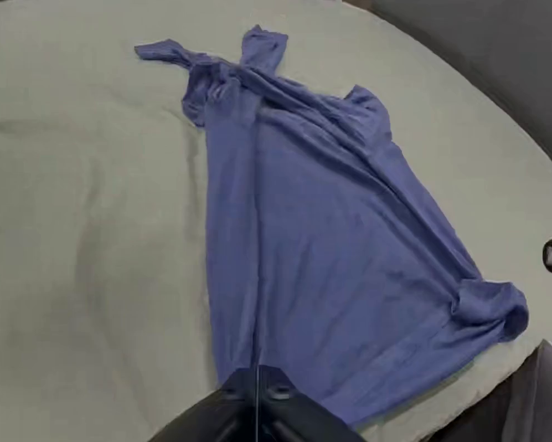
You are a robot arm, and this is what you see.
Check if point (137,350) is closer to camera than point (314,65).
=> Yes
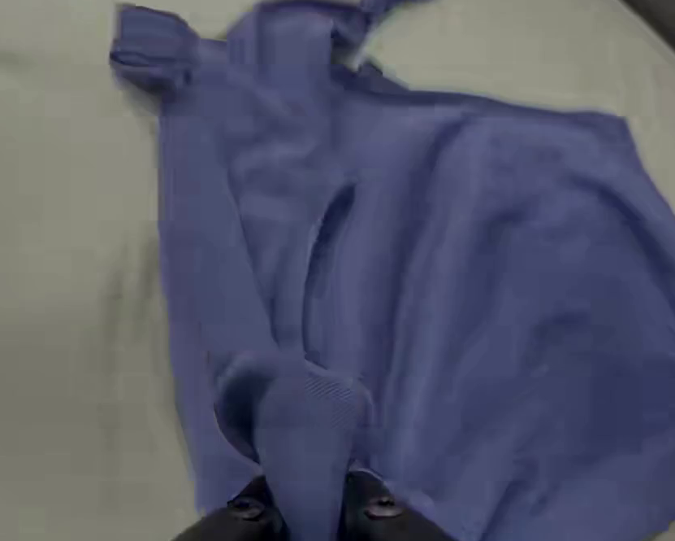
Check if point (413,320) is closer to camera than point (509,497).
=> No
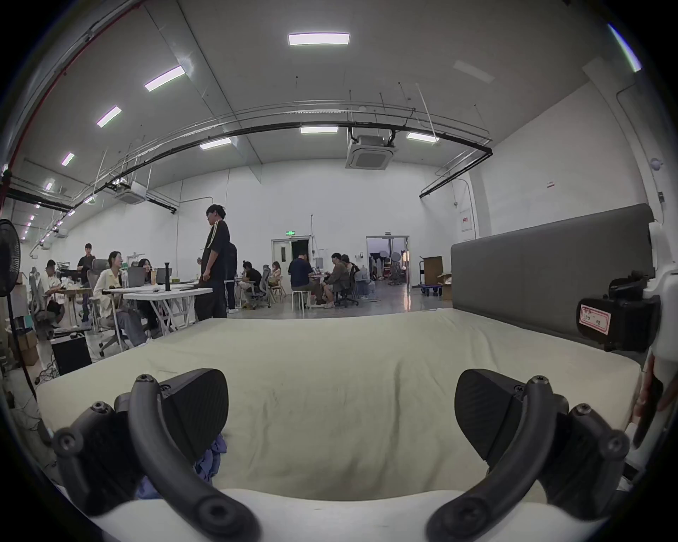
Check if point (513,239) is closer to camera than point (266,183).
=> Yes
